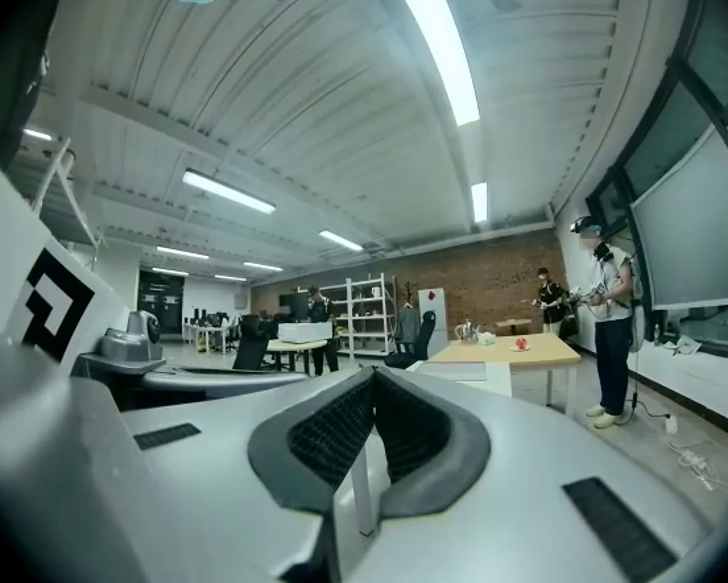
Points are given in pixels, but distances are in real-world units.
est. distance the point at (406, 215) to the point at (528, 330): 330 centimetres
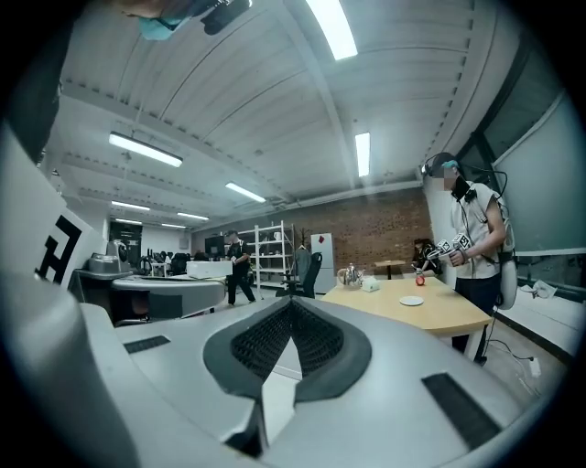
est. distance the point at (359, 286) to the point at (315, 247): 217 centimetres
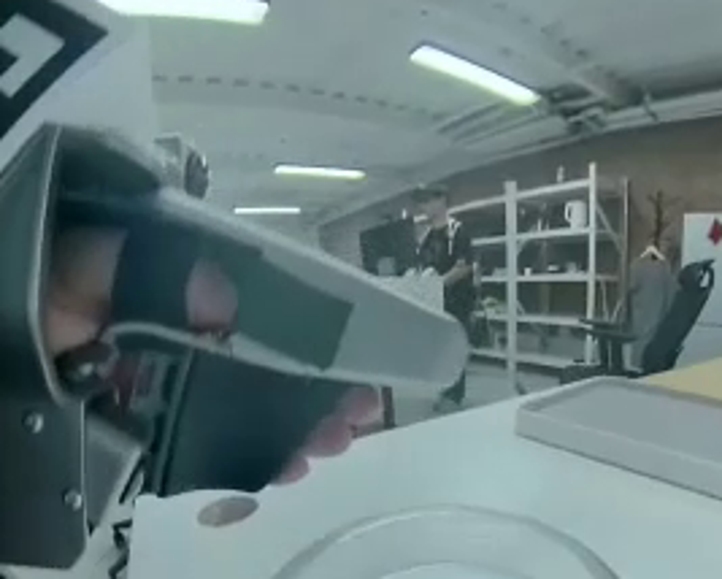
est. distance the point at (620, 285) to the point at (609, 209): 75 centimetres
